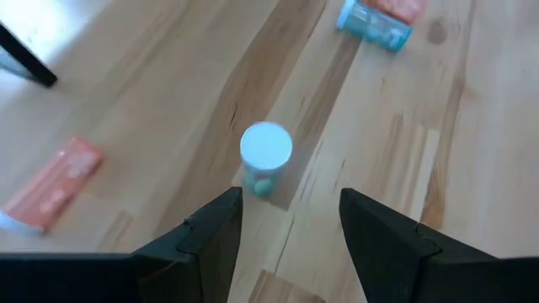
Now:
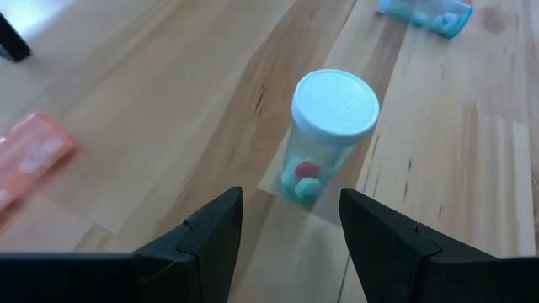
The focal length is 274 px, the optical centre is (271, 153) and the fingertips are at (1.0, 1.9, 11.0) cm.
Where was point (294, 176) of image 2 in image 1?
[253, 177]
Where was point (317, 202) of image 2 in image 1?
[270, 195]
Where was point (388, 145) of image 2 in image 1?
[330, 148]
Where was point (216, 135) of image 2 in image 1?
[201, 145]
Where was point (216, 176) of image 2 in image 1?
[202, 176]
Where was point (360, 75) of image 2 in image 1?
[314, 92]
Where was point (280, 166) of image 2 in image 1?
[244, 170]
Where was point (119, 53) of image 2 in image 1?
[124, 77]
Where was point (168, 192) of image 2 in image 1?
[169, 189]
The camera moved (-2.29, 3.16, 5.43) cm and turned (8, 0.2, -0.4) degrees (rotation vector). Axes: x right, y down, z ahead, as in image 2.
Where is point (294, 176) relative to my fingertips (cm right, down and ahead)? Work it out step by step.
In image 1: (253, 177)
Lens distortion: small
With the camera's turn undone = (253, 177) rotated by (-8, -0.2, 0.4) degrees = (251, 216)
Parallax in x = 251 − 294 = -43 px
Pixels from centre = 251 − 271 = -20 px
Depth = (focal length × move right − pixels from centre × move ahead) ÷ parallax = (274 × (-2.29) − (-20) × 5.43) ÷ (-43) = (-627.46 − (-108.6)) ÷ (-43) = -518.86 ÷ (-43) = 12.1 cm
Right of the camera = (x − centre x) × depth ÷ focal length = (294 − 271) × 12.1 ÷ 274 = 1.0 cm
Down from the camera = (y − centre y) × depth ÷ focal length = (176 − 153) × 12.1 ÷ 274 = 1.0 cm
From the fingertips = (right, down, depth) − fingertips = (1.0, 1.0, 12.1) − (1.0, 1.9, 11.0) = (0.0, -0.9, 1.1) cm
Between the fingers? maybe
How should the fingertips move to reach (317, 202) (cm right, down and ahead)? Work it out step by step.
In image 1: (270, 195)
Lens distortion: small
With the camera's turn undone = (270, 195) rotated by (-8, -0.2, 0.4) degrees = (269, 235)
Parallax in x = 269 − 317 = -48 px
Pixels from centre = 269 − 271 = -2 px
Depth = (focal length × move right − pixels from centre × move ahead) ÷ parallax = (274 × (-2.29) − (-2) × 5.43) ÷ (-48) = (-627.46 − (-10.86)) ÷ (-48) = -616.6 ÷ (-48) = 12.8 cm
Right of the camera = (x − centre x) × depth ÷ focal length = (317 − 271) × 12.8 ÷ 274 = 2.1 cm
Down from the camera = (y − centre y) × depth ÷ focal length = (202 − 153) × 12.8 ÷ 274 = 2.3 cm
From the fingertips = (right, down, depth) − fingertips = (2.1, 2.3, 12.8) − (1.0, 1.9, 11.0) = (1.1, 0.4, 1.8) cm
Between the fingers? no
